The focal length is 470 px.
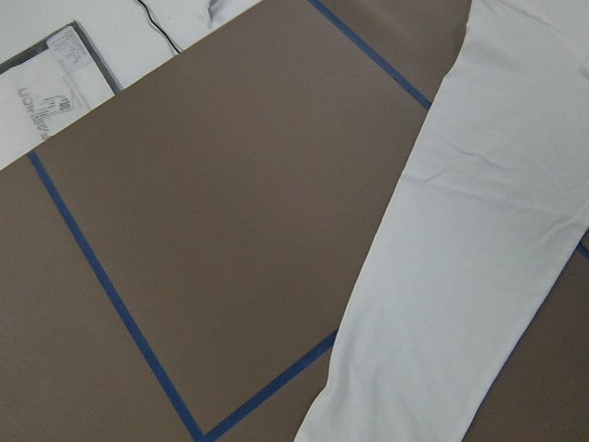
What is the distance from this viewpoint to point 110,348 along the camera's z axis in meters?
0.470

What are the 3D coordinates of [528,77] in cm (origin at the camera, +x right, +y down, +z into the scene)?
(26.7, -16.4, 53.3)

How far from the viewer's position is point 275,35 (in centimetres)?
59.0

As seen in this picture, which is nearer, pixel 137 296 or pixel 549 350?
pixel 549 350

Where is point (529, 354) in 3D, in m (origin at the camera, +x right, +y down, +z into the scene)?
(0.216, 0.123, 0.432)

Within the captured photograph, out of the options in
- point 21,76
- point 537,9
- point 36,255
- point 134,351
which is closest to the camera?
point 134,351

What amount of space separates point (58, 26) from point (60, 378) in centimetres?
59.2

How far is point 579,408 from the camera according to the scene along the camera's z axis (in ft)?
1.353

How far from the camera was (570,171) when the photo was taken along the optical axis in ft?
1.605

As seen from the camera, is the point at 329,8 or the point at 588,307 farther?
the point at 329,8

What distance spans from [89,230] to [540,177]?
19.32 inches

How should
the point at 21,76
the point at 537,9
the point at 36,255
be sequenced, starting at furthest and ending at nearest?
1. the point at 21,76
2. the point at 537,9
3. the point at 36,255

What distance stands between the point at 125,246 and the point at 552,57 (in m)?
0.531

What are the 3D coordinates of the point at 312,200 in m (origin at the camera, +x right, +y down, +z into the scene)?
(0.019, -0.022, 0.506)

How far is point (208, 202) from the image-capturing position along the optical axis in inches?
20.33

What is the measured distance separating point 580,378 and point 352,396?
8.07 inches

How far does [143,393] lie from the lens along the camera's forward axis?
0.452 meters

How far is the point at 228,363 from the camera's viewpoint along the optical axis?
0.455 m

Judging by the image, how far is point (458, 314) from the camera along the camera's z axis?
1.476 feet

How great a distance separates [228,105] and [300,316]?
26.6cm

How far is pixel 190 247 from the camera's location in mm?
500

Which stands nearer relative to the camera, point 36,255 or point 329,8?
point 36,255

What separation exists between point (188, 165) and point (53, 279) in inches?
7.52
